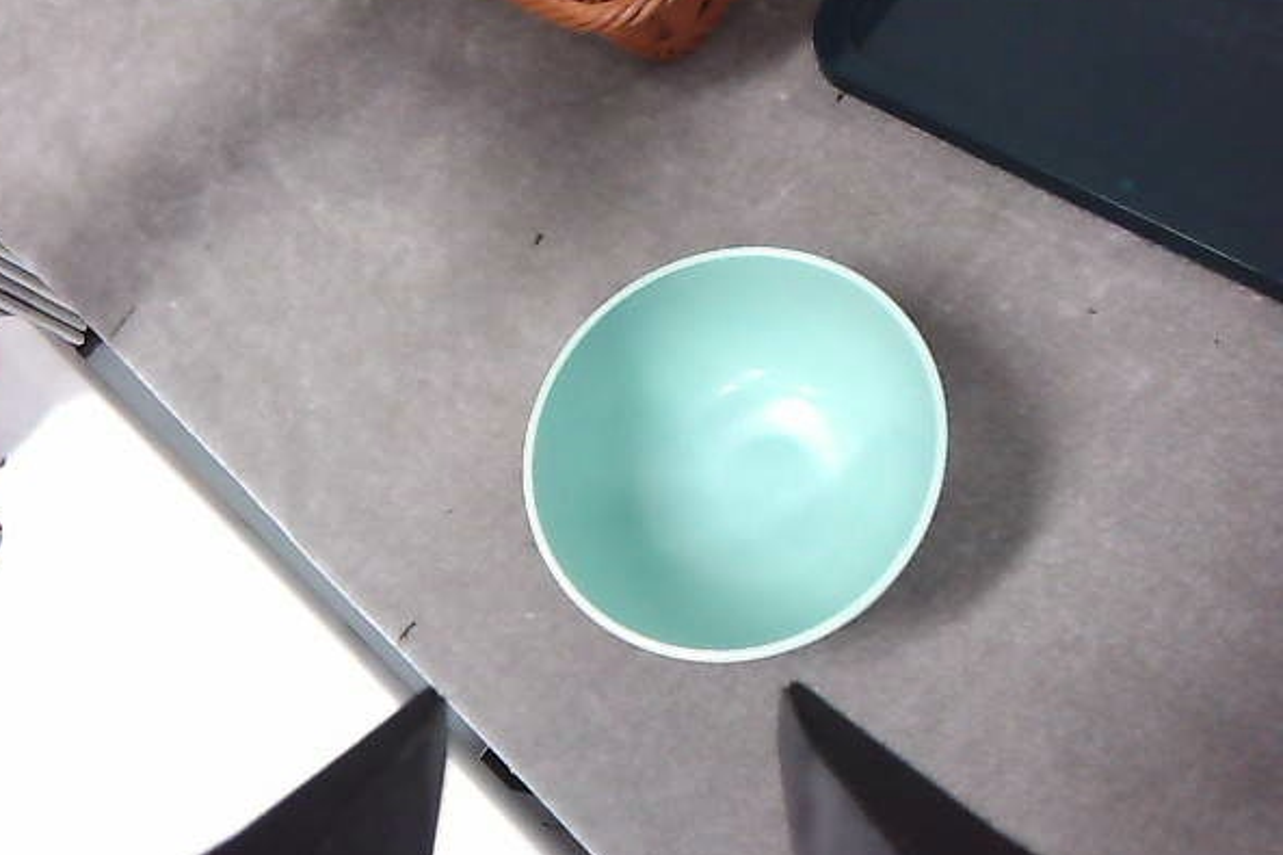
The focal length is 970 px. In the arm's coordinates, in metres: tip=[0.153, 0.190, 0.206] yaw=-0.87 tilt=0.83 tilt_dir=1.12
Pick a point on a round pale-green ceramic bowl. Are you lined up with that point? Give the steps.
Round pale-green ceramic bowl: pixel (741, 451)
Spot straight below the gripper: (867, 801)
Gap right in the picture ~ -0.030 m
Gap up in the picture ~ 0.110 m
Picture right, in the arm's axes = (cos(yaw), sin(yaw)) = (cos(-0.87), sin(-0.87)) = (0.645, -0.764)
Picture up, in the arm's axes = (-sin(yaw), cos(yaw)) = (0.764, 0.645)
Move = gap right * picture right + gap up * picture up = -0.030 * (0.645, -0.764) + 0.110 * (0.764, 0.645) = (0.065, 0.094) m
New position = tip + move = (0.153, 0.190) + (0.065, 0.094) = (0.218, 0.284) m
Length of the move = sqrt(0.065**2 + 0.094**2) = 0.114 m
Lined up (within 0.02 m)? 0.114 >= 0.02, so no
